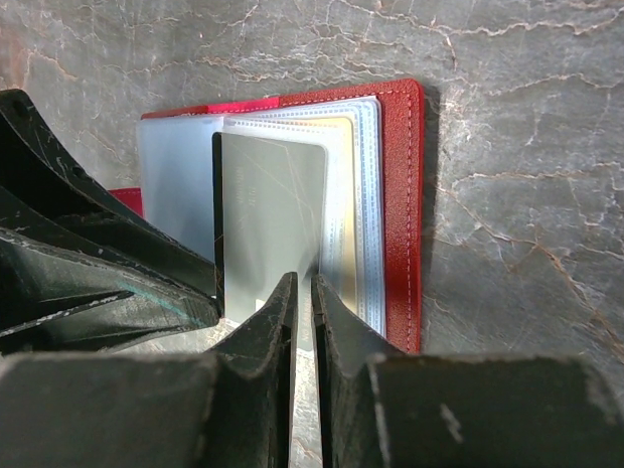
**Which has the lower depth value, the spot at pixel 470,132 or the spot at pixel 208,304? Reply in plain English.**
From the camera's viewpoint, the closer of the spot at pixel 470,132 and the spot at pixel 208,304 is the spot at pixel 470,132.

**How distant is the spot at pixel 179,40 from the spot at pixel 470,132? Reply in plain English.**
The segment joining the spot at pixel 470,132 and the spot at pixel 179,40 has a length of 14.8 cm.

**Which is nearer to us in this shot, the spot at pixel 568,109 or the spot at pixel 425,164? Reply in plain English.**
Comparing the spot at pixel 568,109 with the spot at pixel 425,164, the nearer to the camera is the spot at pixel 568,109.

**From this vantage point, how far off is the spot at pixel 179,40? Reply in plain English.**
Looking through the camera, the spot at pixel 179,40 is about 19.1 cm away.

